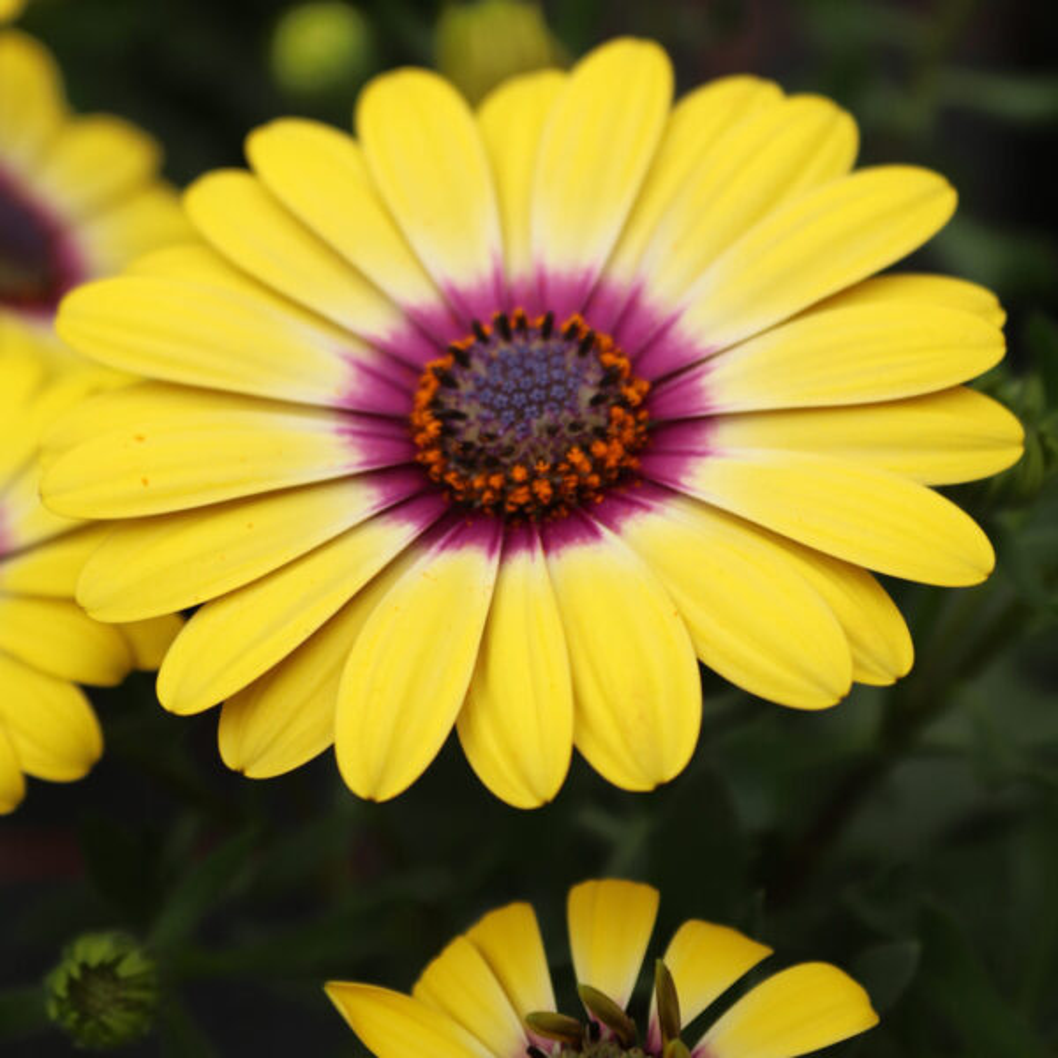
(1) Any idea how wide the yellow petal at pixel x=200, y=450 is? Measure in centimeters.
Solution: around 0.7 cm
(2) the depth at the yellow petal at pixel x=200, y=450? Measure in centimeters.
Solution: around 15.0 cm
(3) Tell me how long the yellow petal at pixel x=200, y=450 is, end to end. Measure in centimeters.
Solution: around 2.3 cm
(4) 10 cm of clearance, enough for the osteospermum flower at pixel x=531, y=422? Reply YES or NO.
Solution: YES
